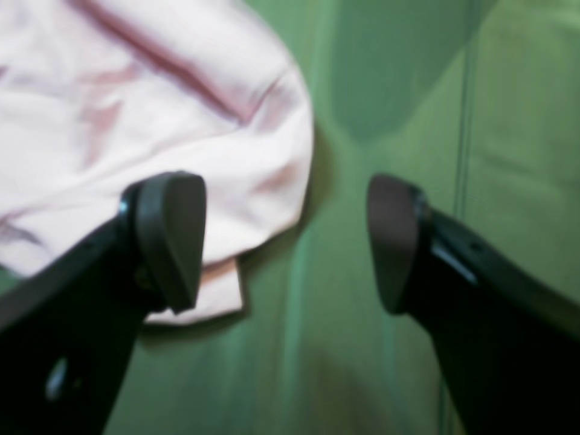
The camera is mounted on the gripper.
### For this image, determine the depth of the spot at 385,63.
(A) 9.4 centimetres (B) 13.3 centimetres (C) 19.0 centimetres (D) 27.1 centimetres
(D)

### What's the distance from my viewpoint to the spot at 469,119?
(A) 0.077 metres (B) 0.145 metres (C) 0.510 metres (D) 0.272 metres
(D)

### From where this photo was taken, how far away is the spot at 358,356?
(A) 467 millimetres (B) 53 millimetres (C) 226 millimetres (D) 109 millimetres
(C)

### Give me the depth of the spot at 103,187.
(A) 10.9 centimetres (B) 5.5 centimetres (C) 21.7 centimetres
(C)

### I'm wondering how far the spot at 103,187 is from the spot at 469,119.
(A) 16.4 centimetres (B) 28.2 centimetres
(B)

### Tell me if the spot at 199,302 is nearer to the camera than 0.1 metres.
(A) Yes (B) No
(B)

